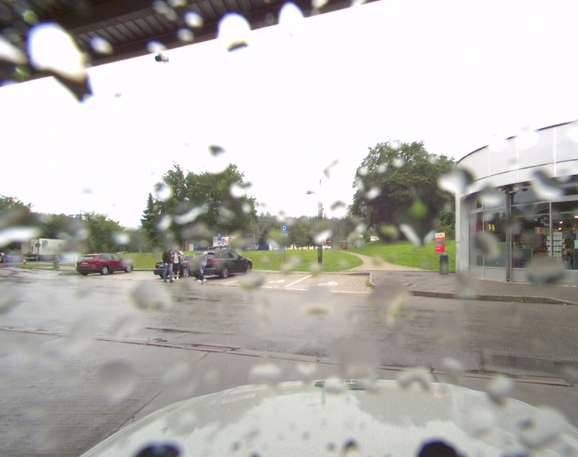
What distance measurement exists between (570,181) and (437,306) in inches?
292

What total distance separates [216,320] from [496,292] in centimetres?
765

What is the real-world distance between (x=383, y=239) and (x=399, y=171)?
552 inches

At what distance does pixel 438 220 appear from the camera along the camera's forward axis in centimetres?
3815

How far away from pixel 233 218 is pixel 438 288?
43.5m

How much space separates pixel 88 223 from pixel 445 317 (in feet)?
260

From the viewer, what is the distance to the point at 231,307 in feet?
31.6

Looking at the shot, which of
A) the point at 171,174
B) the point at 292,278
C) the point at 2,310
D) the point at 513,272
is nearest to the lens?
the point at 2,310

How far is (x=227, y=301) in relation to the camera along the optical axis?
36.0 ft

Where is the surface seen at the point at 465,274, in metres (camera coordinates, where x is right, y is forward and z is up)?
(8.31, 15.70, -2.11)

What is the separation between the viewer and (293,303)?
987cm

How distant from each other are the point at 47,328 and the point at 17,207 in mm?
72586

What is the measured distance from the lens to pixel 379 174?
4154 centimetres

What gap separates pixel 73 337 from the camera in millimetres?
6729

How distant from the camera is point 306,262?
89.6 feet

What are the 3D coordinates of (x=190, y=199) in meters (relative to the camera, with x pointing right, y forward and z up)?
(-14.22, 56.23, 4.24)

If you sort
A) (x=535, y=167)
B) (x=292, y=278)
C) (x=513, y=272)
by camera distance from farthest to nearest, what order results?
(x=292, y=278) > (x=513, y=272) > (x=535, y=167)

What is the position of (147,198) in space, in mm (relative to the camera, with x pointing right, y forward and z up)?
(-18464, 51086, 3884)

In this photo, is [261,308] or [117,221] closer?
[261,308]

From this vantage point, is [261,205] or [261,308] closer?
[261,308]

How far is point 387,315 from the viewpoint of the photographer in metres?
7.70

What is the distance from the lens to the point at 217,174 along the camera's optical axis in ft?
184

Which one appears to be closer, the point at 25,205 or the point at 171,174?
the point at 171,174
